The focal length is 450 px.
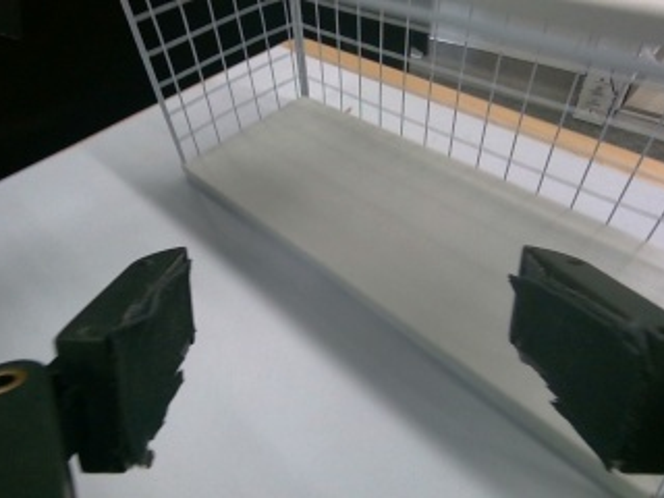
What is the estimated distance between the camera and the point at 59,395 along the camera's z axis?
0.061 m

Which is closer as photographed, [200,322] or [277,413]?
[277,413]

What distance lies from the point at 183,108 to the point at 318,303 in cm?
30.0

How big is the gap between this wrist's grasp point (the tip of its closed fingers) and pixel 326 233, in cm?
21.7

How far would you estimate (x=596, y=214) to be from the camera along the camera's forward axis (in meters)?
0.337

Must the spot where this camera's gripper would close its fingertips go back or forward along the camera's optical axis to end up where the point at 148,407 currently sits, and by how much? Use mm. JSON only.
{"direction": "back", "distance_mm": 40}

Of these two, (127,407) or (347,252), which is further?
(347,252)

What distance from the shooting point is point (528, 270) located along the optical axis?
0.309 ft

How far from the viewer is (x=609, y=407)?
0.240 feet

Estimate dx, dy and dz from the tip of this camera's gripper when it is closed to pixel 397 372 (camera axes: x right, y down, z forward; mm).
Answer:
(34, 66, 154)

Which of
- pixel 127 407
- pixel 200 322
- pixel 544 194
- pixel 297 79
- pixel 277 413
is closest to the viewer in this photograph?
pixel 127 407

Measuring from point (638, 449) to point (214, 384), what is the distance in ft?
0.785

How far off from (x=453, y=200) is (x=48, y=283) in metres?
0.315

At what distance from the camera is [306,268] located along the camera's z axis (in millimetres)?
326

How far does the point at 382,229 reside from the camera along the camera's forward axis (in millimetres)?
328

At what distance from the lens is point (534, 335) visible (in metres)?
0.091

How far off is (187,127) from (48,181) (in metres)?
0.144

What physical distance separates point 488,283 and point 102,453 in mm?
259

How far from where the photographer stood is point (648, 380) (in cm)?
6.6

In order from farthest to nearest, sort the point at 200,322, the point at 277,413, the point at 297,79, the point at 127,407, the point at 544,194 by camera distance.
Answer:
1. the point at 297,79
2. the point at 544,194
3. the point at 200,322
4. the point at 277,413
5. the point at 127,407

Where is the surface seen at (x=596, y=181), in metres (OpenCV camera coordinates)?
(0.208, -0.053, 0.361)

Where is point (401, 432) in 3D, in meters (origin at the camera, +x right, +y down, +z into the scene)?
(0.037, 0.099, 0.244)

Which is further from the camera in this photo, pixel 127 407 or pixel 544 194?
pixel 544 194

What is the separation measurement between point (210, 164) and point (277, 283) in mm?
142

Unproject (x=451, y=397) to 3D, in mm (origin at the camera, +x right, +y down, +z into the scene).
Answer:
(66, 83, 255)

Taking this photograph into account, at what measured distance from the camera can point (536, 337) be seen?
9.0 cm

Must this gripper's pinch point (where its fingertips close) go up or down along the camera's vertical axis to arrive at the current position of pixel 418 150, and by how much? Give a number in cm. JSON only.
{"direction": "up", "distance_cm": 9.0}
